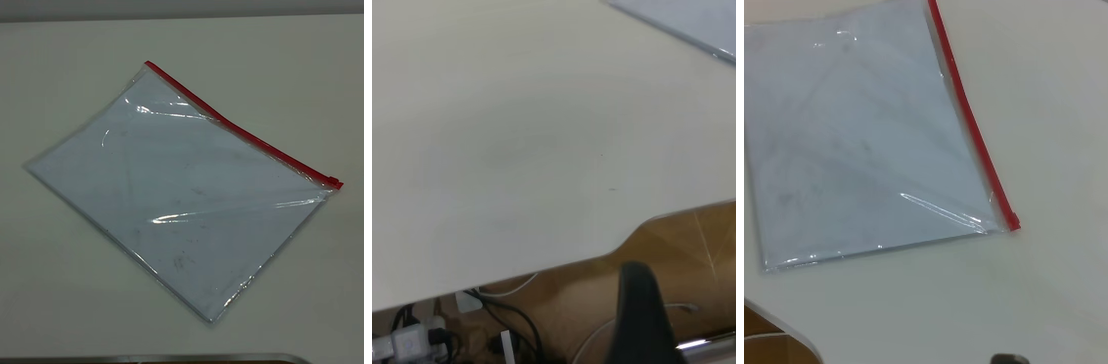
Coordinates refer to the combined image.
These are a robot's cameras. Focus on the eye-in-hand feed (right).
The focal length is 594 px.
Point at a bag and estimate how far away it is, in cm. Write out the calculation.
Location: (851, 139)
Edges: (745, 148), (971, 109)
Span in the image = √((971 − 745)² + (148 − 109)²) = 229 px
Physical span ≈ 23.2 cm
Distance = focal length × physical span / span in the image = 594 × 23.2 / 229 = 60.2 cm
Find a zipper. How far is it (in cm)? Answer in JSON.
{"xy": [968, 121], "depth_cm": 61.8}
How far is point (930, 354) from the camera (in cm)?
48.5
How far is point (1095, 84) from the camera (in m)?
0.666
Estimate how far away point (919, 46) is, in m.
0.670
